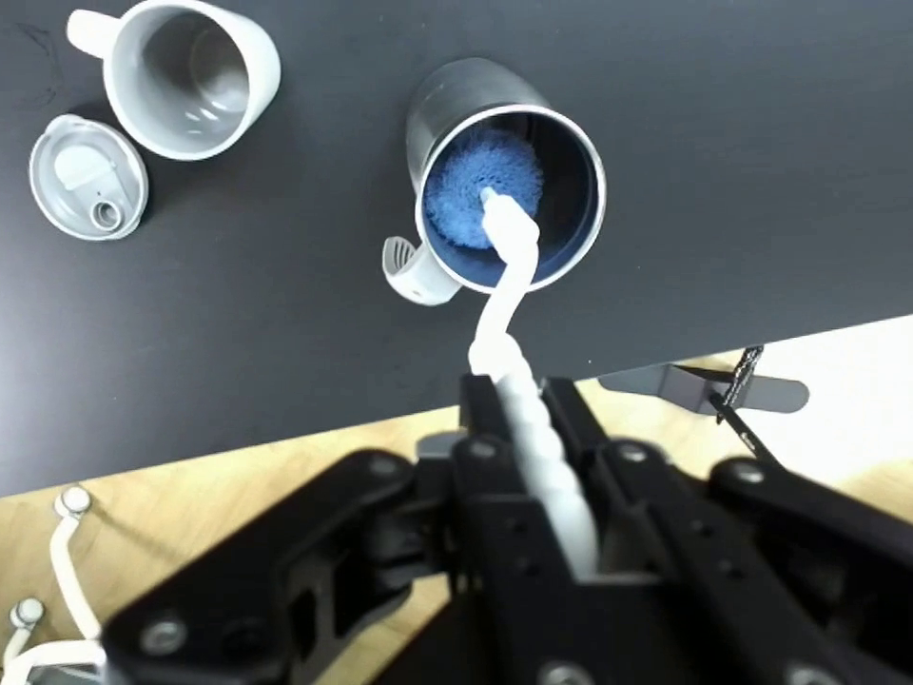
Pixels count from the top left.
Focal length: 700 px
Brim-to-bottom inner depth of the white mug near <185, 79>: 13 centimetres
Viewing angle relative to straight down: 25°
